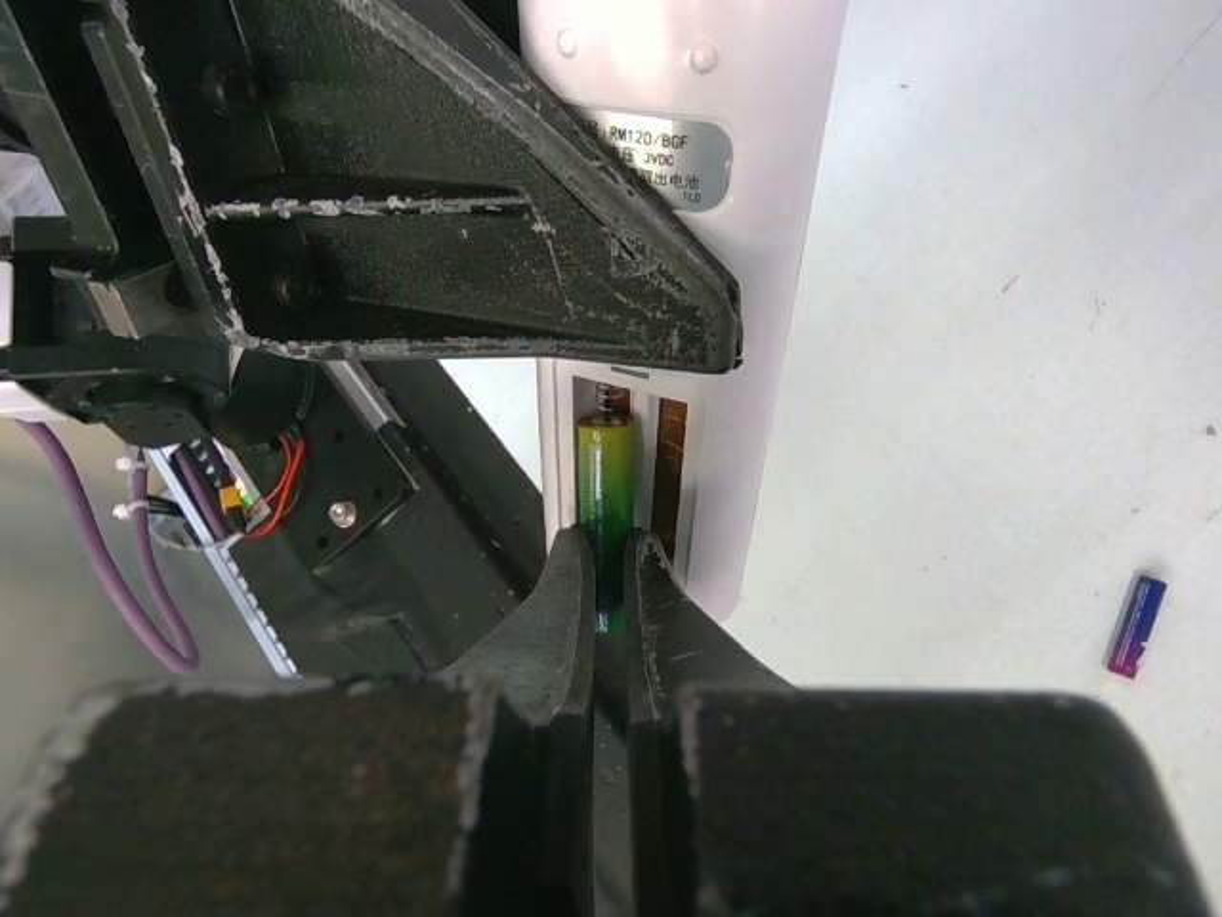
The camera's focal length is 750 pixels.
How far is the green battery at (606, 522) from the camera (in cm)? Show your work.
True span ≈ 1.0 cm
Endpoints: (579, 522), (632, 522)
Span in pixels = 632 - 579 = 53 px
Depth = focal length × true span / span in pixels = 750 × 1.0 / 53 = 14.2 cm
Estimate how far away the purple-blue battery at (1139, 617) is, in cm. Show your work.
True span ≈ 4.3 cm
Endpoints: (1120, 672), (1153, 579)
Span in pixels = √((1153 - 1120)² + (672 - 579)²) = 99 px
Depth = focal length × true span / span in pixels = 750 × 4.3 / 99 = 32.6 cm
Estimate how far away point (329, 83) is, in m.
0.11
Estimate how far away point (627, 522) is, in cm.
14.3
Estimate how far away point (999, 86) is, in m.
0.37
